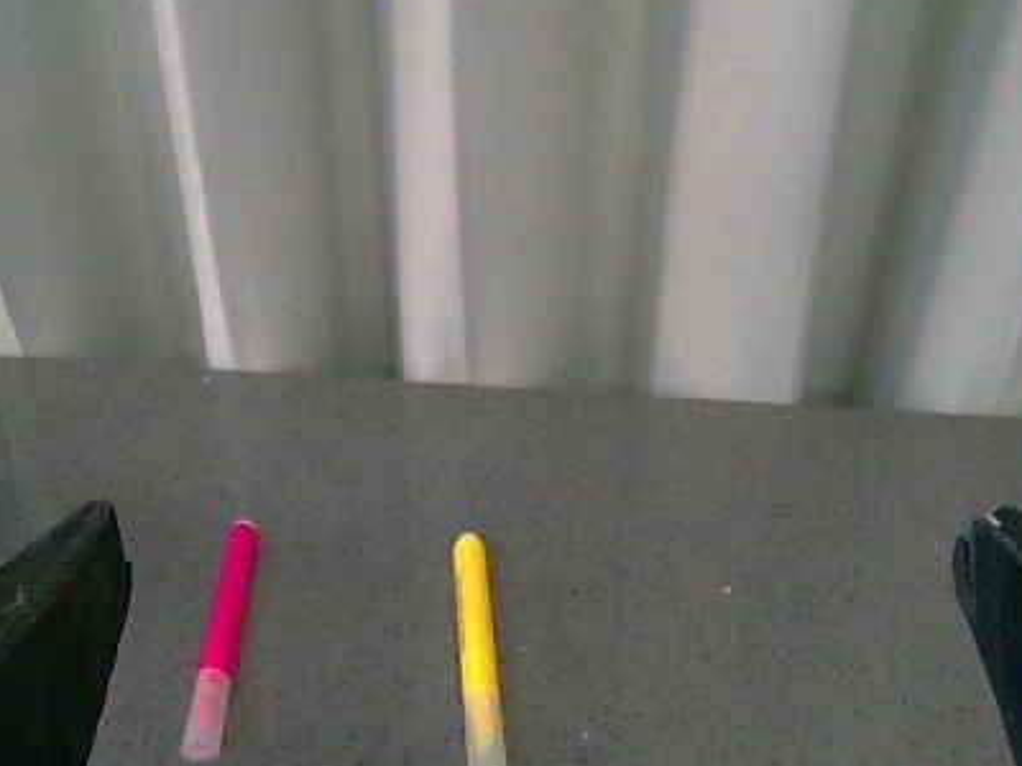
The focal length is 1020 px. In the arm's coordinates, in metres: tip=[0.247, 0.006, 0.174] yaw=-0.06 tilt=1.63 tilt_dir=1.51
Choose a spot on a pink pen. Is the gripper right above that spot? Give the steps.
Pink pen: pixel (221, 660)
Going straight down, the gripper lands: below the image
Gap right in the image ≈ -0.116 m
Gap up in the image ≈ 0.249 m
Image right, in the arm's axes = (cos(yaw), sin(yaw)) = (cos(-0.06), sin(-0.06)) = (0.998, -0.060)
Image up, in the arm's axes = (-sin(yaw), cos(yaw)) = (0.060, 0.998)
Move = gap right * image right + gap up * image up = -0.116 * (0.998, -0.060) + 0.249 * (0.060, 0.998) = (-0.101, 0.255) m
New position = tip + move = (0.247, 0.006) + (-0.101, 0.255) = (0.146, 0.261) m
Length of the move = sqrt((-0.101)^2 + 0.255^2) = 0.274 m
Lined up (within 0.02 m)? 0.274 >= 0.02, so no
